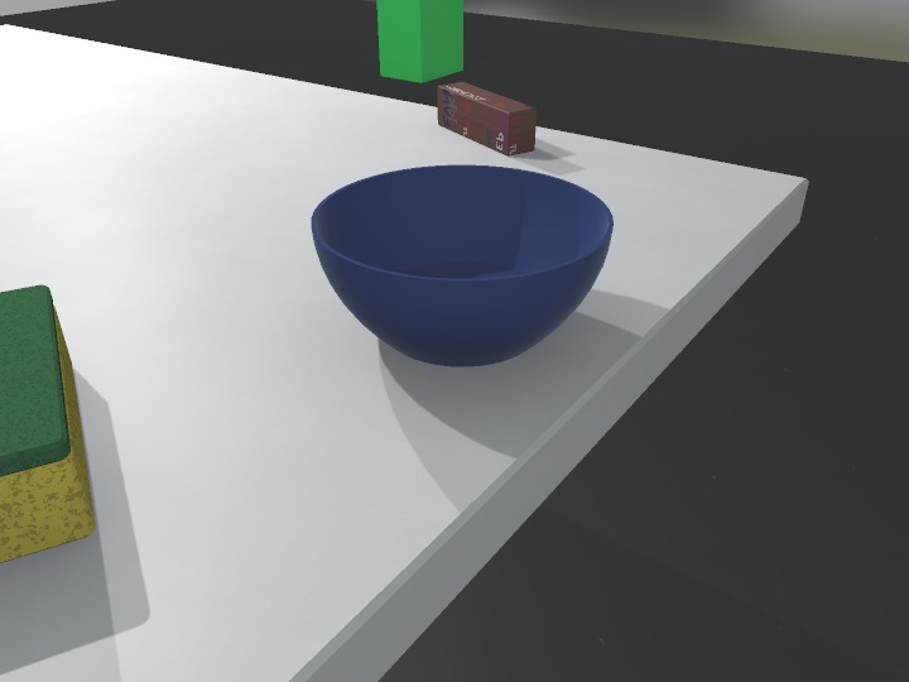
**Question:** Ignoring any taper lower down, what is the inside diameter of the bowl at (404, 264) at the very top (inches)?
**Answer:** 4.2

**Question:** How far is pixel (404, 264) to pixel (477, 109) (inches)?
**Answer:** 8.3

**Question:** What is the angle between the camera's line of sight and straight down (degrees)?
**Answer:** 59

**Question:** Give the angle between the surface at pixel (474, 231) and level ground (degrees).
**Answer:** 61

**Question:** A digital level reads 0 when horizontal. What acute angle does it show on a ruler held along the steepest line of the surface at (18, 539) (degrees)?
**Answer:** 90

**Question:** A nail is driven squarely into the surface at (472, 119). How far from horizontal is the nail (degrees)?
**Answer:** 0

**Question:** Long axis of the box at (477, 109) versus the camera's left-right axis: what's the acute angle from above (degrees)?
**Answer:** 57

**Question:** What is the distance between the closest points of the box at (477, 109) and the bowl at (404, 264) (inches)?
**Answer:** 6.2

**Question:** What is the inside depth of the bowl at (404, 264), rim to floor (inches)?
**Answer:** 1.5

